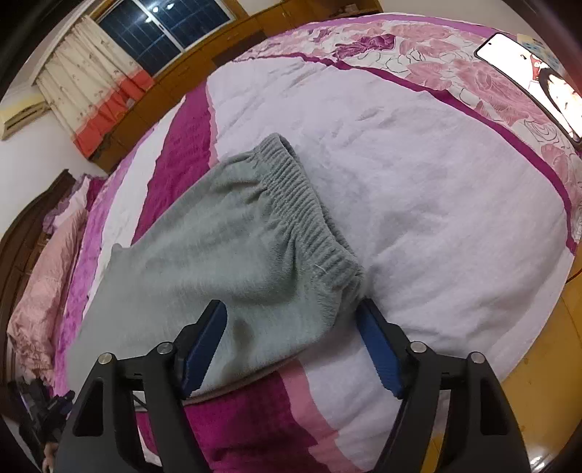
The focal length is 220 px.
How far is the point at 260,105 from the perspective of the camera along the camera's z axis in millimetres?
258

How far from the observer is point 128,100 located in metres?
1.551

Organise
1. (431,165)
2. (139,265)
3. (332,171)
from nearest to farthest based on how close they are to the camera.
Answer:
(431,165), (332,171), (139,265)

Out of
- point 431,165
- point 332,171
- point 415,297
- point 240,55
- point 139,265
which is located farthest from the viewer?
point 240,55

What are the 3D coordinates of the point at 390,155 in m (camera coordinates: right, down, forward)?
(0.062, -0.057, 0.124)

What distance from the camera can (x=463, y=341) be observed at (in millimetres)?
67

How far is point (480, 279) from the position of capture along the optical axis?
0.073m

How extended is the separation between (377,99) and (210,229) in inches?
6.84

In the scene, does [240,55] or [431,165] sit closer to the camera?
[431,165]

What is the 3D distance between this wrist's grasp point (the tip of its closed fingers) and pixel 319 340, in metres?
0.033

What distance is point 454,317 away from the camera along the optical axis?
73 millimetres

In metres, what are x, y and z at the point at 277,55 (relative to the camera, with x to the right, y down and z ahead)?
(-0.035, -0.454, 0.394)

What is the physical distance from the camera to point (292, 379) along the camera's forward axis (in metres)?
0.096

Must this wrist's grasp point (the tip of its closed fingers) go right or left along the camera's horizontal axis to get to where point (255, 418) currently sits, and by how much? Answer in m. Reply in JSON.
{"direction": "left", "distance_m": 0.020}

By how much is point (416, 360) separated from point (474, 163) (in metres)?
0.116

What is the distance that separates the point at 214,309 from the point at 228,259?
4.5 cm

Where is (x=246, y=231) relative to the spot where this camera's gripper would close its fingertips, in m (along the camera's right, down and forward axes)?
(-0.030, -0.045, 0.009)

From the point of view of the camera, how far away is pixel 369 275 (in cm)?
10.1

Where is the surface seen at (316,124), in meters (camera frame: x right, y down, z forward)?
(0.021, -0.103, 0.172)

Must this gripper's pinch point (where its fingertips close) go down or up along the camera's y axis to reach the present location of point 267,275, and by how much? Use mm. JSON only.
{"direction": "up", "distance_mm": 21}

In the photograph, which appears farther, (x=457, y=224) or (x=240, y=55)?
(x=240, y=55)

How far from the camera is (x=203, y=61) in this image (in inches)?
57.91

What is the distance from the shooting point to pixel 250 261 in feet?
0.415

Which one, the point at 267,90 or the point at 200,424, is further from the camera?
the point at 267,90

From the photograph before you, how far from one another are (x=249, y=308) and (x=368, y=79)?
236 millimetres

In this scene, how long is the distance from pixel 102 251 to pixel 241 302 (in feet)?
1.748

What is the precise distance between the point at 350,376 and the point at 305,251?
2.46 inches
